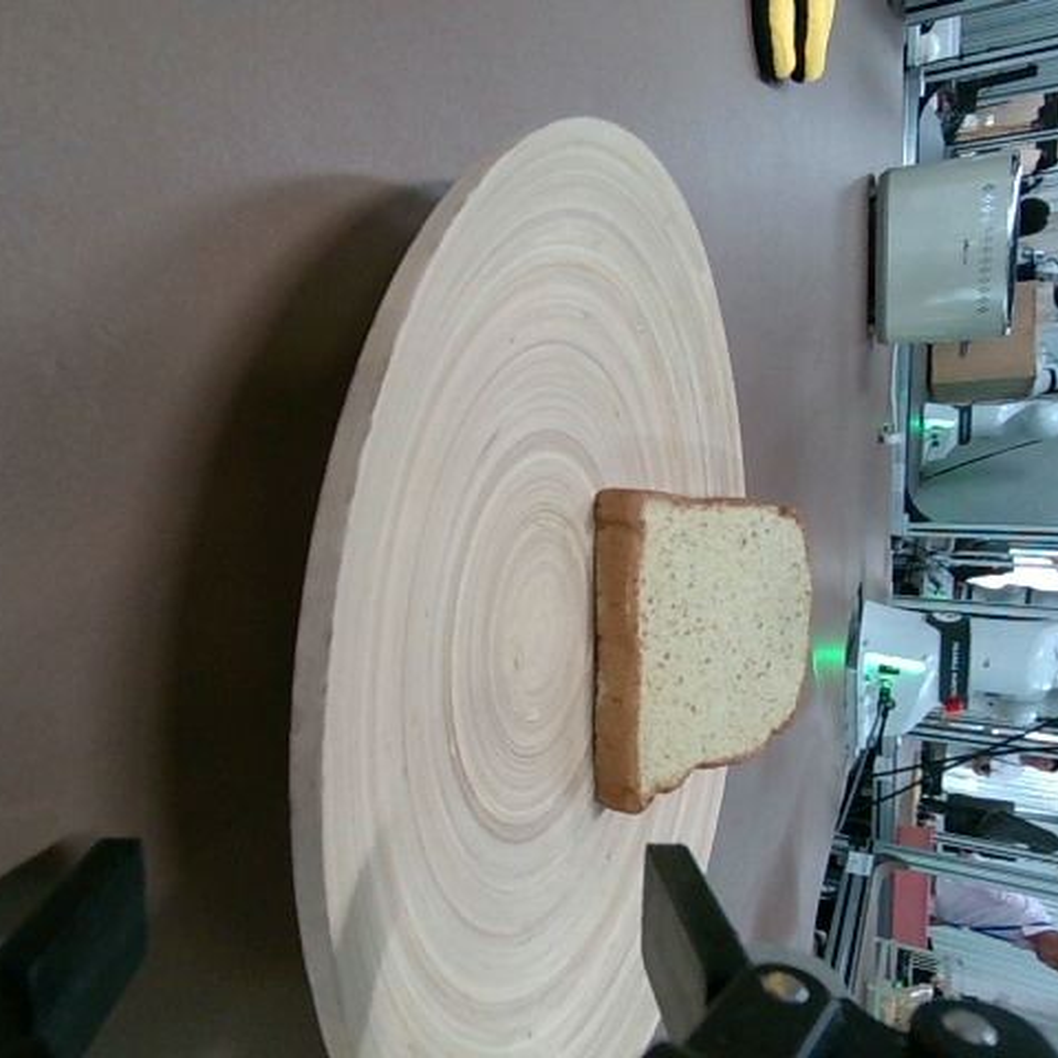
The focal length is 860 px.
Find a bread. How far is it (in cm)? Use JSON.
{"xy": [699, 578], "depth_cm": 32.6}
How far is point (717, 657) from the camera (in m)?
0.337
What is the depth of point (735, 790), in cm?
59.0
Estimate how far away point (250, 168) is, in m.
0.174
